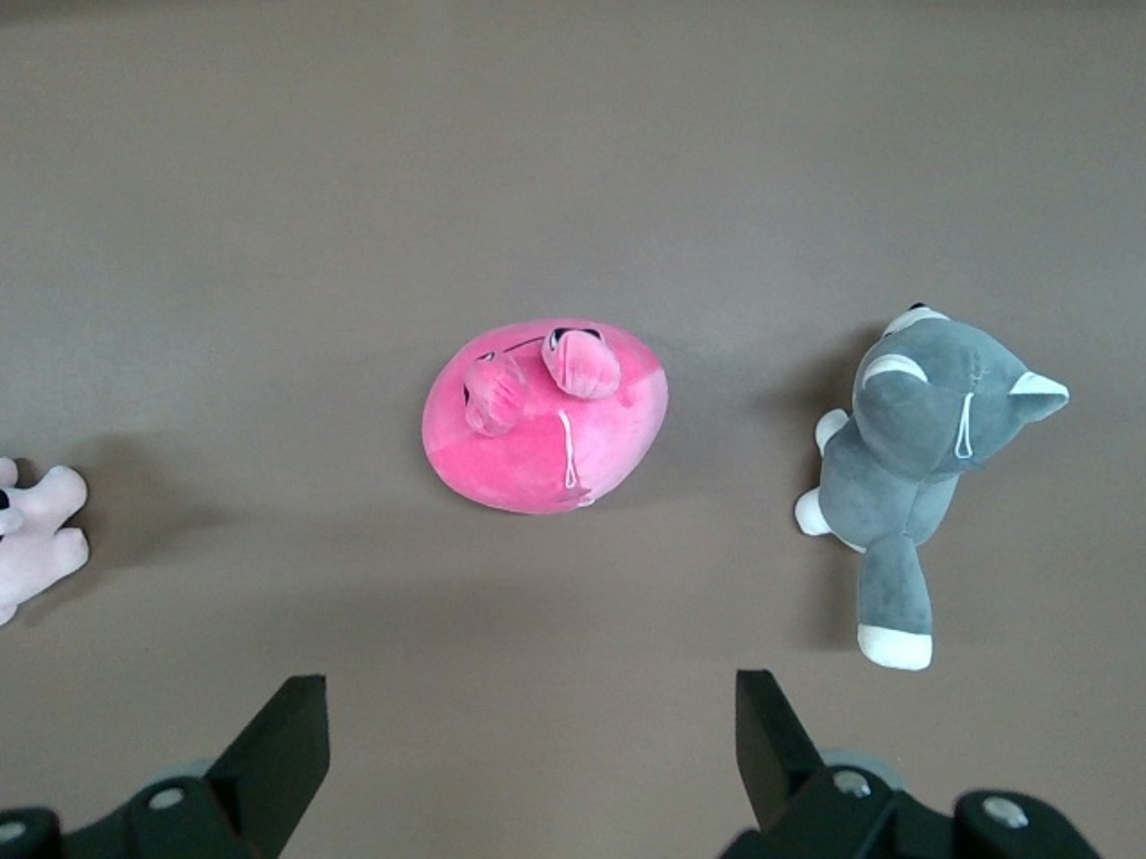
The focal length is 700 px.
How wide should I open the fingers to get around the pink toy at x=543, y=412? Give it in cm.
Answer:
That'd be about 18.0 centimetres.
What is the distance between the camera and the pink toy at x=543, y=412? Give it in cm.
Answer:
I'd estimate 46.0 centimetres.
